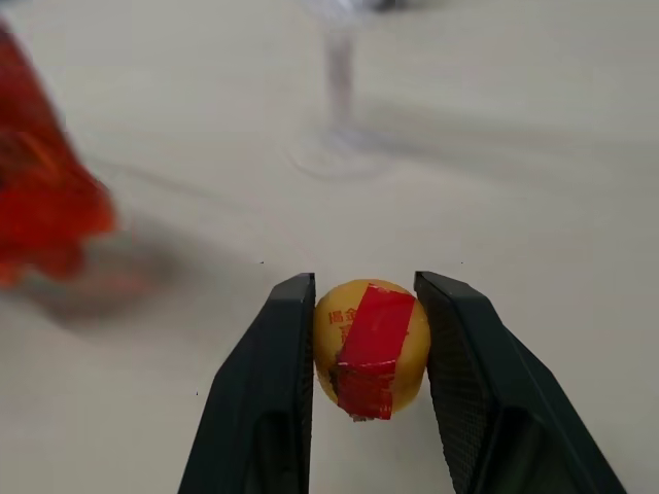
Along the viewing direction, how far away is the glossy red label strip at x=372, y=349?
Depth: 8 centimeters.
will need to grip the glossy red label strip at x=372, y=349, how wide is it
I'd estimate 1 centimeter.
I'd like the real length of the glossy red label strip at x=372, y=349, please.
Approximately 3 centimeters.
